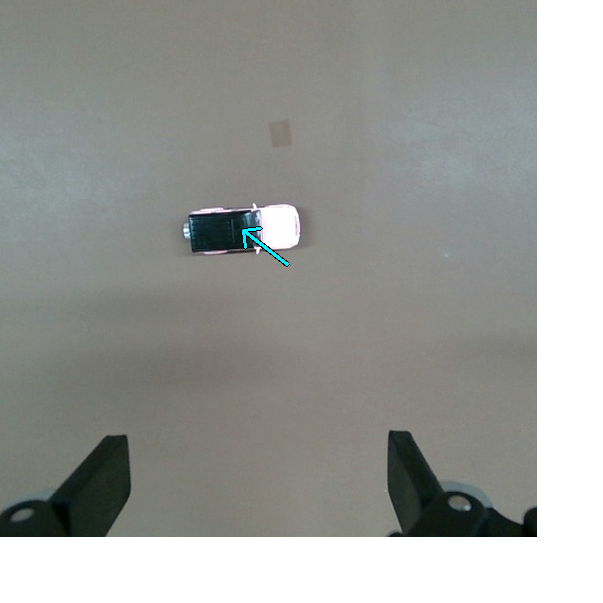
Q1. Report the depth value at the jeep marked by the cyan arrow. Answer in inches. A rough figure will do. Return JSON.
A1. {"estimate_in": 20}

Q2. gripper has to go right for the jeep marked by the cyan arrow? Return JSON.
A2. {"estimate": false}

